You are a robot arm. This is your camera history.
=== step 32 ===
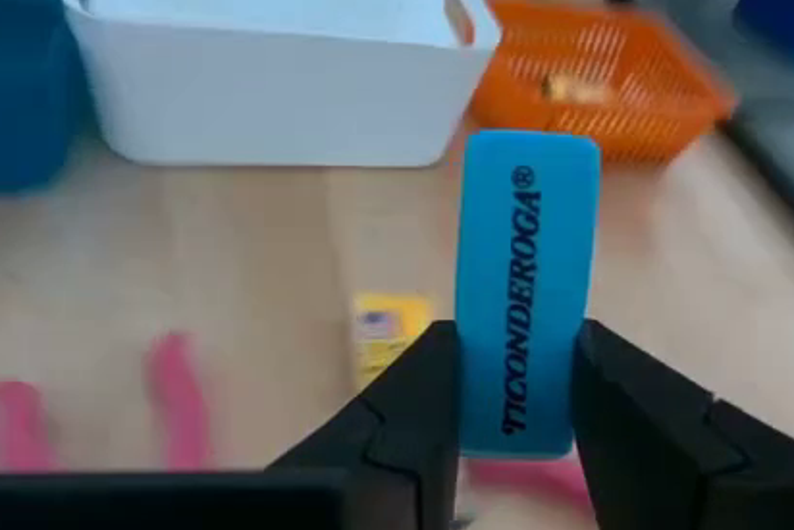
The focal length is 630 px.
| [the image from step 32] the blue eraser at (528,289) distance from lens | 10 cm |
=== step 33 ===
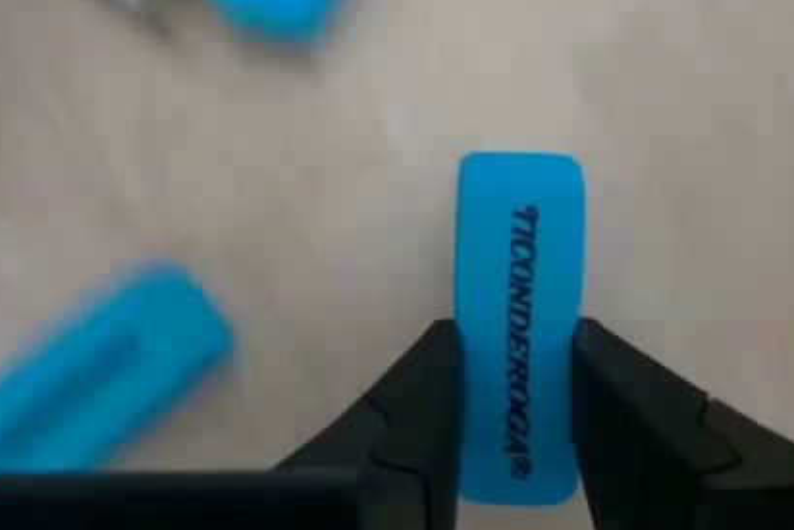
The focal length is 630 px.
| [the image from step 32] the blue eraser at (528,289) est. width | 2 cm |
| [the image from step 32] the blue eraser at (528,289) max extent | 5 cm |
